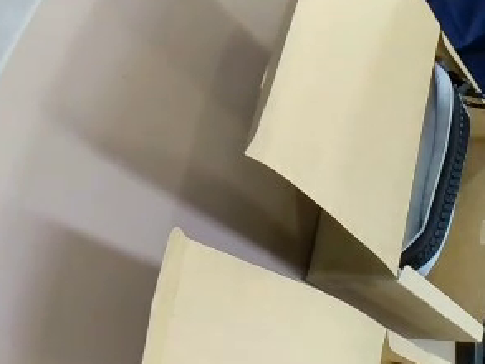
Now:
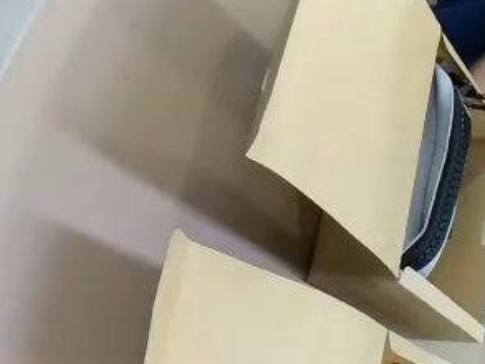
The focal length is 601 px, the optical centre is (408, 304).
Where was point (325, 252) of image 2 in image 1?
[323, 250]
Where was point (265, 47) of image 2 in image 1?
[264, 44]
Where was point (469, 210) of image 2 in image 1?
[468, 209]
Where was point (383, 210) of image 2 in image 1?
[382, 209]
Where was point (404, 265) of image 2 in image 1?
[403, 264]
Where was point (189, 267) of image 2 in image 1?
[188, 265]
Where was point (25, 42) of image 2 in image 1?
[24, 40]
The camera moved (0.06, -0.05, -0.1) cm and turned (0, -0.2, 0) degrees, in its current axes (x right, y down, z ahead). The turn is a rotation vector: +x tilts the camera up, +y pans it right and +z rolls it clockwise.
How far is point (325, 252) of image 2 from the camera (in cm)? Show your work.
Match in image 1: (323, 250)
Lens distortion: small
Corrected for the turn = (323, 250) rotated by (0, 0.2, 0) degrees = (325, 250)
Shift in y = 250 - 252 = -2 px, too small to triangulate
Depth by eye ≈ 47.7 cm
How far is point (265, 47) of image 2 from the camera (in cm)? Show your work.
Match in image 1: (264, 44)
Lens distortion: too large to triangulate
Depth by eye ≈ 42.9 cm
